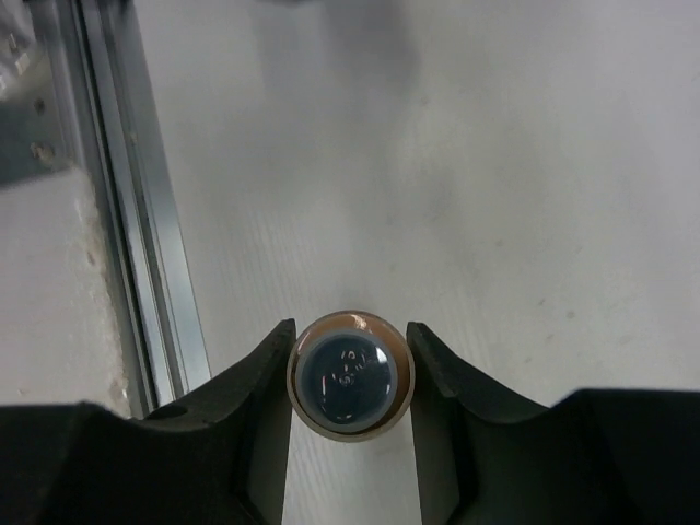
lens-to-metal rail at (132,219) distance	0.24 m
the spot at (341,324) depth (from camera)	0.11 m
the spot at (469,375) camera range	0.09 m
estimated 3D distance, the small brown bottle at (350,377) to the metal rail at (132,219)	0.19 m
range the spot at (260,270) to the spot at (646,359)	0.20 m
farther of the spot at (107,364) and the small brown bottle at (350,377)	The spot at (107,364)
